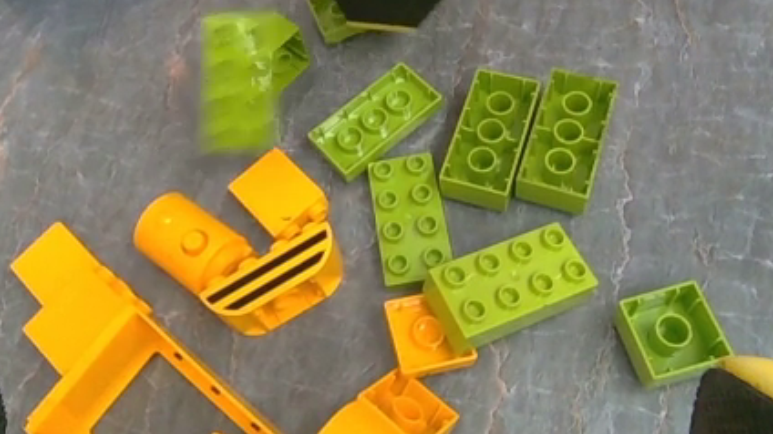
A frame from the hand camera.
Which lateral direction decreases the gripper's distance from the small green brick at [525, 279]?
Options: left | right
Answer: right
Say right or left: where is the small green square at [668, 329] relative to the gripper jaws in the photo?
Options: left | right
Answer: right
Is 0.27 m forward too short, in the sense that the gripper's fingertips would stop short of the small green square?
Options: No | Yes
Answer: No
